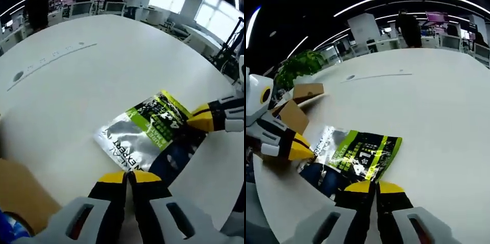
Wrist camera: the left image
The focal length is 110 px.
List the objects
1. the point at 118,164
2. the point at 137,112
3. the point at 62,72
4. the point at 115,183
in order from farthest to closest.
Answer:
the point at 62,72 > the point at 137,112 > the point at 118,164 > the point at 115,183

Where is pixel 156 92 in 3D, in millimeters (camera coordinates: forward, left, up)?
(194, -64, 55)

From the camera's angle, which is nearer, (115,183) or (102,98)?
(115,183)

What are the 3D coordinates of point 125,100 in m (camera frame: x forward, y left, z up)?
(0.178, -0.005, 0.035)

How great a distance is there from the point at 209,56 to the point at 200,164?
3.46 m

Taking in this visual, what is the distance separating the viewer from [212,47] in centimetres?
95.6

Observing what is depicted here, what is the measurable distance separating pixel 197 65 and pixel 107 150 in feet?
1.31

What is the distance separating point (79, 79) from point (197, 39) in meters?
2.75

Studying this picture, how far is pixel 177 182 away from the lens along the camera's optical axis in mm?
125

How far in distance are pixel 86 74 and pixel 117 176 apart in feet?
0.63

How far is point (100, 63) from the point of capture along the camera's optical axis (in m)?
0.22

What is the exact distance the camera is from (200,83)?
0.24 m

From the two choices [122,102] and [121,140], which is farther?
[122,102]

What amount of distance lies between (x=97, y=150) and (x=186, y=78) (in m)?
0.26

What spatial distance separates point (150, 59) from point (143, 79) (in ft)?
0.30

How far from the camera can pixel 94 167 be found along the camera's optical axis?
12.8 centimetres

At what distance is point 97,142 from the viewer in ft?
0.47

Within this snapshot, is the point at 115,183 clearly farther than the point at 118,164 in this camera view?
No

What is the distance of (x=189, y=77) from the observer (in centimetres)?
23.9

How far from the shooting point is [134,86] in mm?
195

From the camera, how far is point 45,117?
149 mm

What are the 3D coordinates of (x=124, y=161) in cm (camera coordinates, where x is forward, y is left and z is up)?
(13.3, -0.2, -4.9)

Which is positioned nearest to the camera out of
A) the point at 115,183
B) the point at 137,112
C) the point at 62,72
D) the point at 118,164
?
the point at 115,183
